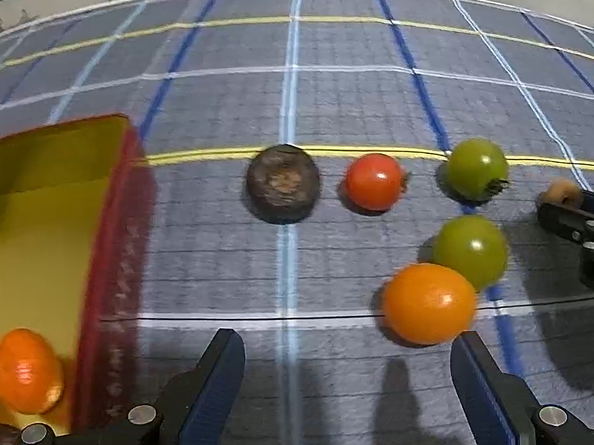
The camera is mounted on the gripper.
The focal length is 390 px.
In reality, the small red tomato at (x=374, y=182) is three centimetres wide.
The real-world width of the orange fruit at (x=427, y=301) is close to four centimetres.
The small red tomato at (x=374, y=182) sits twenty centimetres from the camera.
Seen from the camera, the green tomato at (x=470, y=245) lies at a depth of seventeen centimetres.
